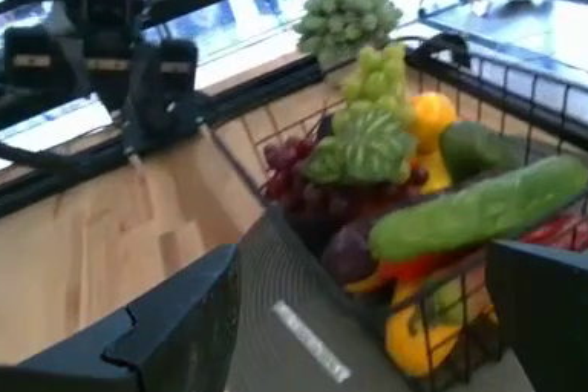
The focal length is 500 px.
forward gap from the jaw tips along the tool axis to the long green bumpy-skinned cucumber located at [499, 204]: 6.7 inches
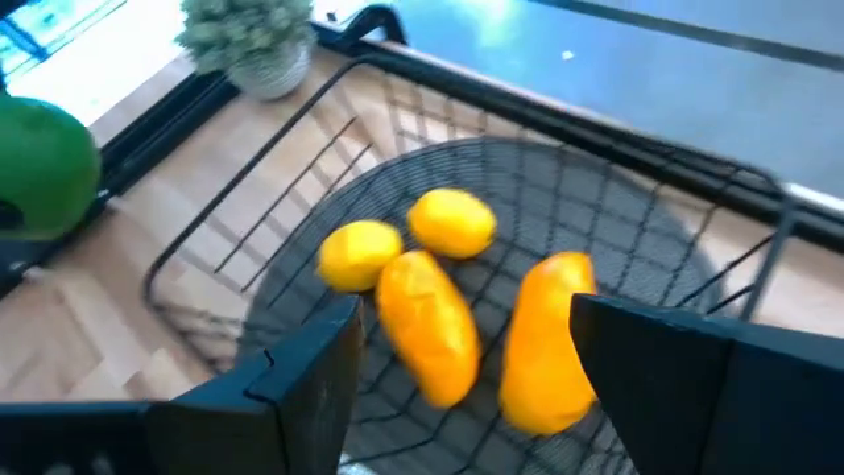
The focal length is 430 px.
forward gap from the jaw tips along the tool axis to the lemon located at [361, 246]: 8.2 inches
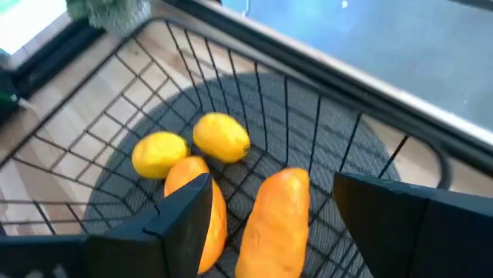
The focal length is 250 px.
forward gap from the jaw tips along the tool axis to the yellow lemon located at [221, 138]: 6.0 inches
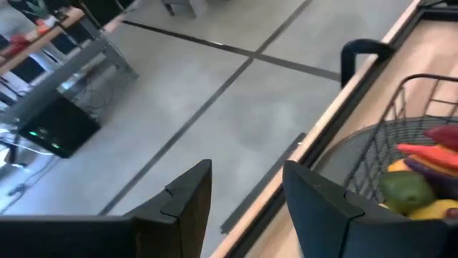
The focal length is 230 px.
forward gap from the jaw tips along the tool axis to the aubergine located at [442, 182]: 5.1 inches
